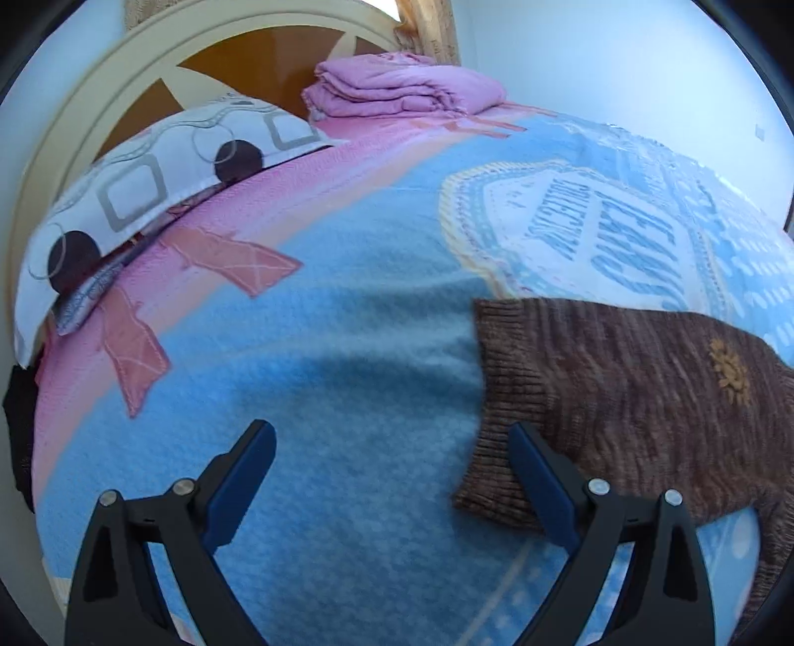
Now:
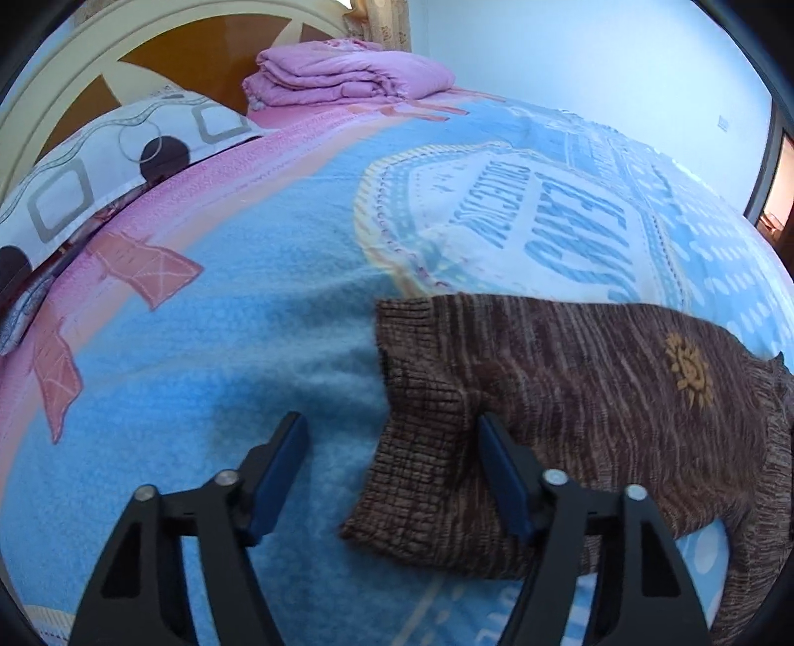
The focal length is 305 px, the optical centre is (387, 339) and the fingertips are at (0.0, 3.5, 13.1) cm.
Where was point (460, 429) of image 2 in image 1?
[545, 408]
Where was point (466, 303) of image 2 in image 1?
[549, 306]
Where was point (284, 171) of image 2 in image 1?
[362, 180]
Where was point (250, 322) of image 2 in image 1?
[360, 311]
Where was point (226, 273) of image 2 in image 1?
[327, 268]
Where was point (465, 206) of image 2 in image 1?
[537, 222]
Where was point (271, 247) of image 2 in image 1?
[370, 248]
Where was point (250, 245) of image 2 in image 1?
[348, 245]
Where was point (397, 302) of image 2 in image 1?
[493, 302]
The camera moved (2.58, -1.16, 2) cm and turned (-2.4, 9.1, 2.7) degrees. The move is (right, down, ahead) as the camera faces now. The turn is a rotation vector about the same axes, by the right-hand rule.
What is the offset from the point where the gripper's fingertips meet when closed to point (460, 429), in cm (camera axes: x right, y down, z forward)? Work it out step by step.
Match in image 1: (545, 408)
Lens distortion: too large to triangulate
Depth by eye ≈ 10.3 cm
Right of the camera ≈ 2.6 cm
Down from the camera ≈ 3.2 cm
Offset = (right, down, depth) − fingertips = (2.6, 3.2, 10.3) − (0.0, 3.5, 13.1) = (2.6, -0.3, -2.8) cm
Would closing now pinch that exact spot? maybe
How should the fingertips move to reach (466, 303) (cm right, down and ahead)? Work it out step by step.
Match in image 1: (549, 306)
Lens distortion: too large to triangulate
Depth by eye ≈ 14.4 cm
Right of the camera = (x − centre x) × depth ÷ focal length = (466 − 387) × 14.4 ÷ 305 = 3.7 cm
Down from the camera = (y − centre y) × depth ÷ focal length = (303 − 339) × 14.4 ÷ 305 = -1.7 cm
Offset = (right, down, depth) − fingertips = (3.7, -1.7, 14.4) − (0.0, 3.5, 13.1) = (3.7, -5.2, 1.3) cm
Would closing now pinch that exact spot? no
